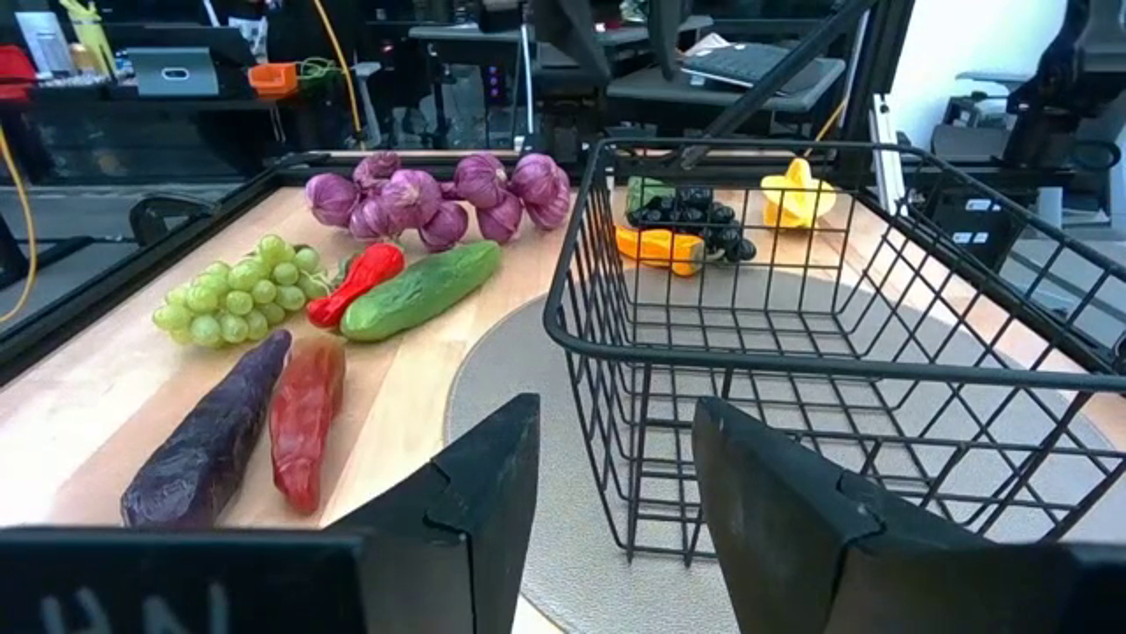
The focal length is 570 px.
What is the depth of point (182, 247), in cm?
55.2
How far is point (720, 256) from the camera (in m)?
0.52
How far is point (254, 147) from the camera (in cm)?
279.6
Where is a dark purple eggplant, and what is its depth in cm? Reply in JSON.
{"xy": [178, 493], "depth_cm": 25.2}
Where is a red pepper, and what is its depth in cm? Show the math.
Pixel: (377, 265)
Edge pixels: (310, 321), (396, 249)
Span in pixels = √((396 − 310)² + (321 − 249)²) = 112 px
True span ≈ 9.1 cm
Distance = focal length × true span / span in pixels = 570 × 9.1 / 112 = 46.3 cm
